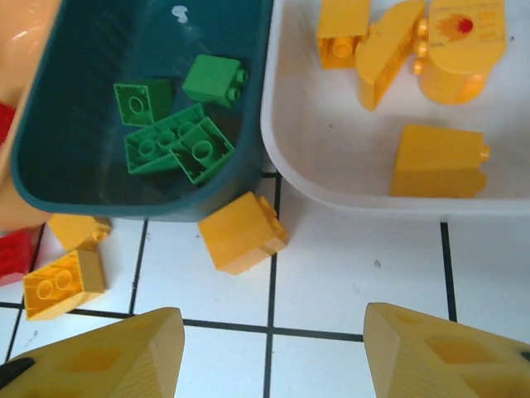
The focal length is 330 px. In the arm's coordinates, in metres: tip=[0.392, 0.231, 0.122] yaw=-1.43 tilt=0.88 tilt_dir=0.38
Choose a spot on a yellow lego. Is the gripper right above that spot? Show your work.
Yellow lego: at (242, 232)
Where the gripper would land: (322, 327)
Offset right in the image ≈ -0.037 m
Offset up in the image ≈ 0.051 m
Image right, in the arm's axes = (cos(yaw), sin(yaw)) = (cos(-1.43), sin(-1.43)) = (0.140, -0.990)
Image up, in the arm's axes = (-sin(yaw), cos(yaw)) = (0.990, 0.140)
Move = offset right * image right + offset up * image up = -0.037 * (0.140, -0.990) + 0.051 * (0.990, 0.140) = (0.045, 0.044) m
Target = tip + move = (0.392, 0.231) + (0.045, 0.044) = (0.437, 0.275) m
Length of the move = sqrt(0.045^2 + 0.044^2) = 0.063 m
Lined up (within 0.02 m)? 0.063 >= 0.02, so no
